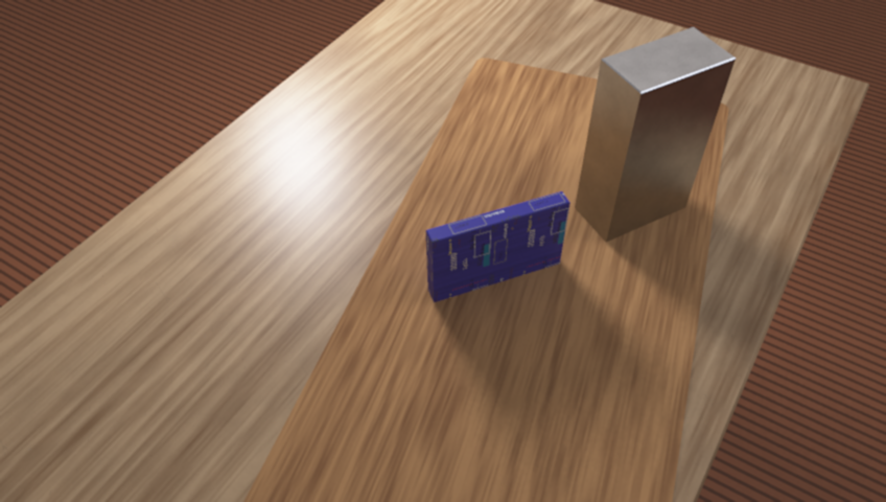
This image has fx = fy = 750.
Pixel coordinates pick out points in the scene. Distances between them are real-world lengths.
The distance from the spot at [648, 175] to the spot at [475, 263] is 15.4cm.
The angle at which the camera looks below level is 49°.
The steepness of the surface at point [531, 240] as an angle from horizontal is 90°.
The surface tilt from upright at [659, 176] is 0°.
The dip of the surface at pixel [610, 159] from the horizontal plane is 90°.
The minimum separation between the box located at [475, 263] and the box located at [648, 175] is 4.5cm.
